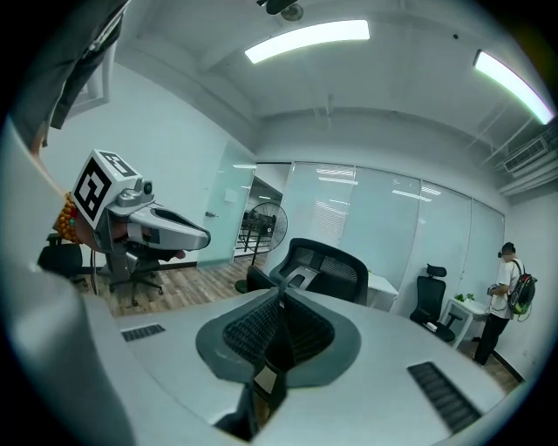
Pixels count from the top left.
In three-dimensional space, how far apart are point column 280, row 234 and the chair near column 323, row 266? approx 1.83 m
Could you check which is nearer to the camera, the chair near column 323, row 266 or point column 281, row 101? The chair near column 323, row 266 sits closer.
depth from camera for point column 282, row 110 Roughly 2.22 m from the viewpoint.
